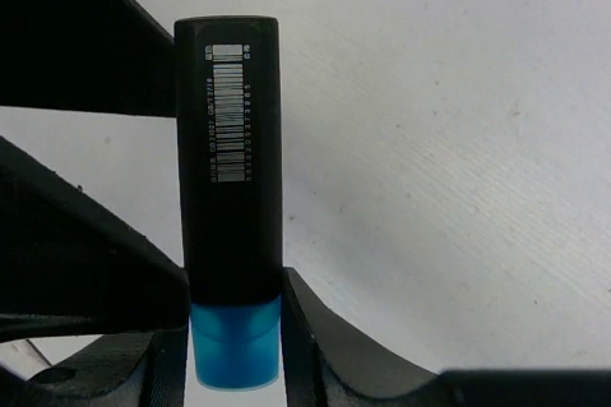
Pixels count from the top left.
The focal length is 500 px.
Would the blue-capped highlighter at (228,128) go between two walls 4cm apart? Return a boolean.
True
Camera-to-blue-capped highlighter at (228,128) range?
11.8cm
